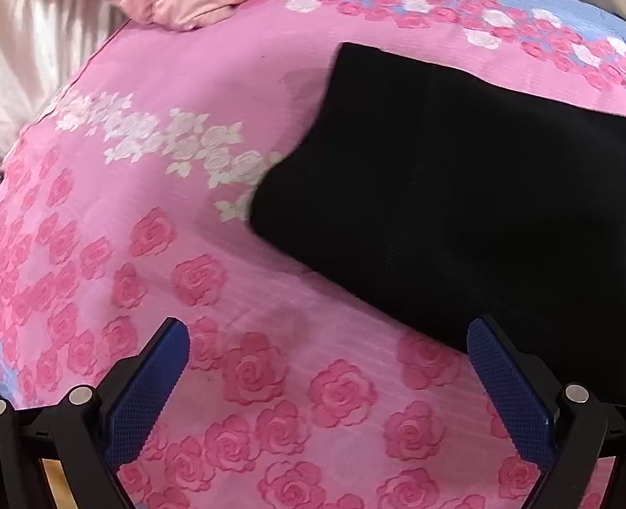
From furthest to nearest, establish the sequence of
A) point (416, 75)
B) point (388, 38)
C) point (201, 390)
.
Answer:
point (388, 38), point (416, 75), point (201, 390)

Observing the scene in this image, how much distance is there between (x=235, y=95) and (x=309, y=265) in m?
0.17

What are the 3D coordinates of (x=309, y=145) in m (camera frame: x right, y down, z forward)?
(-0.002, -0.066, 0.205)

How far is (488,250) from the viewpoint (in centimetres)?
17.4

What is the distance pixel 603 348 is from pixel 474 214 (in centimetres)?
11.5

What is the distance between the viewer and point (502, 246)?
173 millimetres

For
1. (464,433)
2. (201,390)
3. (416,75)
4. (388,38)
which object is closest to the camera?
(464,433)

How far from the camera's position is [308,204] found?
0.19 metres

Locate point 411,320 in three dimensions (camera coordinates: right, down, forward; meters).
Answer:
(0.050, 0.035, 0.174)

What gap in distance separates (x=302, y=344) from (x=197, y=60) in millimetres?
289

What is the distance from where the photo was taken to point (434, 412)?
0.517 feet

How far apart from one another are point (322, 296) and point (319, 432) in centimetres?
7.4

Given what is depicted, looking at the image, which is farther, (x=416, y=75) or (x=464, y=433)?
(x=416, y=75)

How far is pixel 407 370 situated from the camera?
0.17 meters

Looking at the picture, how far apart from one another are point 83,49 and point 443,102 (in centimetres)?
48.6

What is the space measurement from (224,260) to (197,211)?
0.143 ft

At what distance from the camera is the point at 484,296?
0.17 meters

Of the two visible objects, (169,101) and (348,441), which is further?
(169,101)

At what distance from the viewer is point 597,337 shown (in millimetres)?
146

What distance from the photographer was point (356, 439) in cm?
15.8

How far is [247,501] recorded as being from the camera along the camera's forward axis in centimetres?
15.0

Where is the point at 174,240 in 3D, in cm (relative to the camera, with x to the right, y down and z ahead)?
(-9.1, -0.8, 21.7)

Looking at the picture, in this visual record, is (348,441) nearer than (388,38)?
Yes
